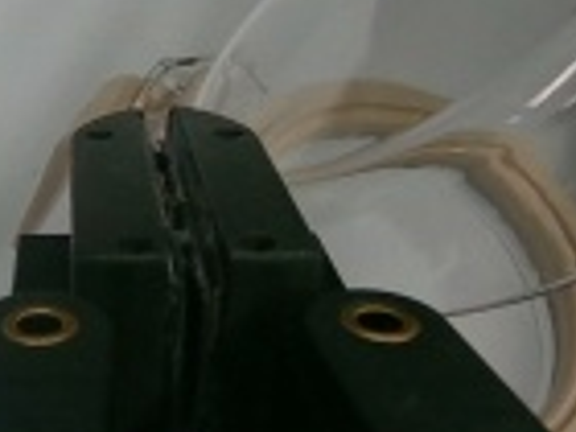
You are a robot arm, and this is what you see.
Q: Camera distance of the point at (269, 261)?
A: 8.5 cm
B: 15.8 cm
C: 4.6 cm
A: A
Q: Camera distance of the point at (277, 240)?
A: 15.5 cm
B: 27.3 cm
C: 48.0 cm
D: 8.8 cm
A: D
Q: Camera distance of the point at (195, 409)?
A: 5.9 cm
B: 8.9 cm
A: B
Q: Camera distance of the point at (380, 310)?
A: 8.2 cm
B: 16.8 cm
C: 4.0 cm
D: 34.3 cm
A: A
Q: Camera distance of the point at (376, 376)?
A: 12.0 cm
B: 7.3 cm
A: B
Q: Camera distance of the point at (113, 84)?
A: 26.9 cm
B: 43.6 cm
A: A
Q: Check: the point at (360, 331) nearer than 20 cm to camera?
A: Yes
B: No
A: A
